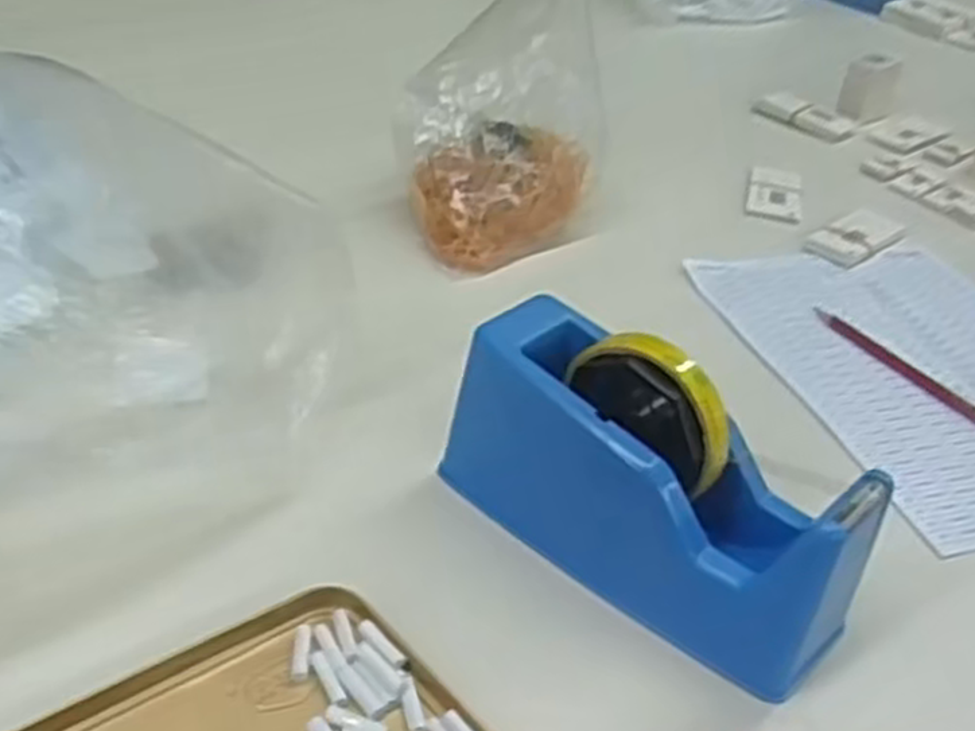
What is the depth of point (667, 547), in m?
0.431
